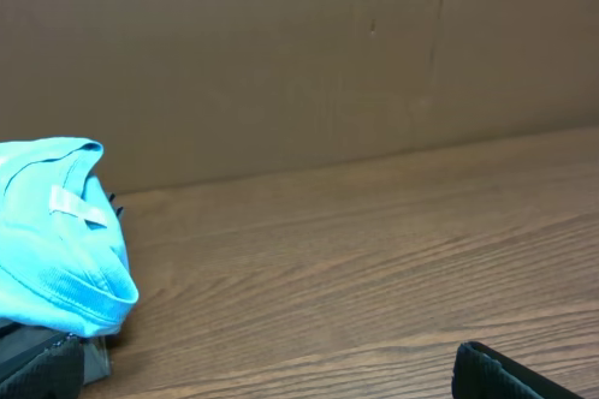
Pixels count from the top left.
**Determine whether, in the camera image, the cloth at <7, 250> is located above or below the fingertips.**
above

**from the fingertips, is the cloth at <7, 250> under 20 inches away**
yes

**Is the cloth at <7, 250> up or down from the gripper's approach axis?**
down

